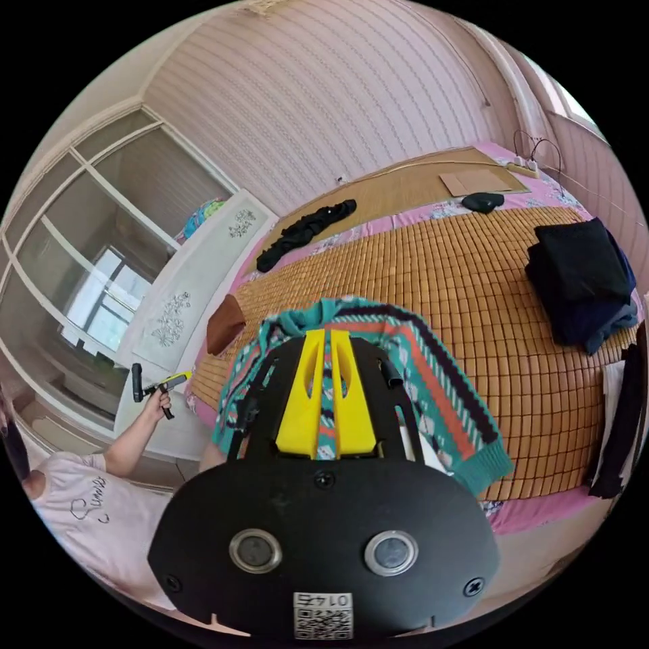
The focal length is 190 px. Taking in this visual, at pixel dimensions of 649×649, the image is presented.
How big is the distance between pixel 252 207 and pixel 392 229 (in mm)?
1564

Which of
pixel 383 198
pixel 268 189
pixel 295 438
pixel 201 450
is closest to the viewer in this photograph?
pixel 295 438

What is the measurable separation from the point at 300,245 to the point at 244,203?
3.518 ft

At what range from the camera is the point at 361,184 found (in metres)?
1.125

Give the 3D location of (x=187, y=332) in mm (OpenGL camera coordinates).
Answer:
(-950, -3, -1114)

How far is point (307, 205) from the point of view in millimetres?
1481

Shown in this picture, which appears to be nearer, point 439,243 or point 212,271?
point 439,243

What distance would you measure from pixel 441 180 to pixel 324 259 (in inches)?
29.69

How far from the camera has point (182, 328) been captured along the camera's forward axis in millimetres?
1090

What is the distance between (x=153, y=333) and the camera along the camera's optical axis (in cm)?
94.0

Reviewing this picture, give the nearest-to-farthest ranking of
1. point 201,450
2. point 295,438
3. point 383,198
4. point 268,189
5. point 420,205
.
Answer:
point 295,438, point 420,205, point 383,198, point 201,450, point 268,189

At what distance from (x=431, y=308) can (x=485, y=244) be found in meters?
0.287

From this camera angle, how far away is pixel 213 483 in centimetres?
4.0

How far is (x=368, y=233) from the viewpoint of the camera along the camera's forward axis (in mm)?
740

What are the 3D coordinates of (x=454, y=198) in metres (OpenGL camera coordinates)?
(0.541, 0.551, -0.551)

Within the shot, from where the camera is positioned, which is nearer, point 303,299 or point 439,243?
point 439,243

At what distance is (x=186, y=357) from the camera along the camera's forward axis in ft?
3.582

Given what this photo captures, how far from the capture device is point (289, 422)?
6.6 cm

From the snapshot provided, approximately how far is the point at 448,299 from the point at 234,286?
1.416 m

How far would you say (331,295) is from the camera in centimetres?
66.4

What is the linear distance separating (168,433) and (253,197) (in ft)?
7.411

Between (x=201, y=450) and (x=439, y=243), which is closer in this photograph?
(x=439, y=243)

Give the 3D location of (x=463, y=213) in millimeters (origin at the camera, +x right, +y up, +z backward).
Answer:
(509, 432, -495)
